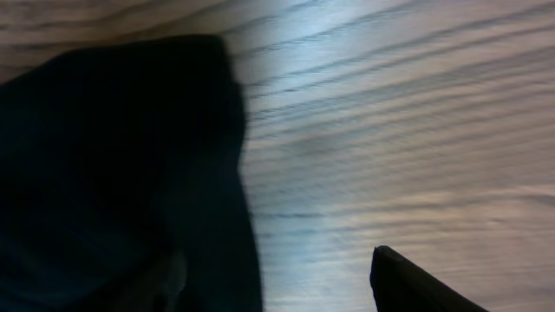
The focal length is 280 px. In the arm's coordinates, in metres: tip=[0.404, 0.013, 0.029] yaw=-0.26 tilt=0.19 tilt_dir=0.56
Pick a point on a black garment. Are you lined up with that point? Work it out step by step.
Black garment: pixel (122, 116)
Going straight down, the gripper lands at: (265, 205)
Error right in the picture ≈ -0.056 m
Error up in the picture ≈ 0.042 m
Picture right, in the arm's axes = (cos(yaw), sin(yaw)) = (cos(-0.26), sin(-0.26)) = (0.966, -0.257)
Picture up, in the arm's axes = (-sin(yaw), cos(yaw)) = (0.257, 0.966)
Move = error right × picture right + error up × picture up = -0.056 × (0.966, -0.257) + 0.042 × (0.257, 0.966) = (-0.043, 0.055) m
Goal = tip + move = (0.404, 0.013) + (-0.043, 0.055) = (0.361, 0.068) m
Length of the move = √((-0.043)² + 0.055²) = 0.070 m
Lined up (within 0.02 m)? 0.070 ≥ 0.02, so no
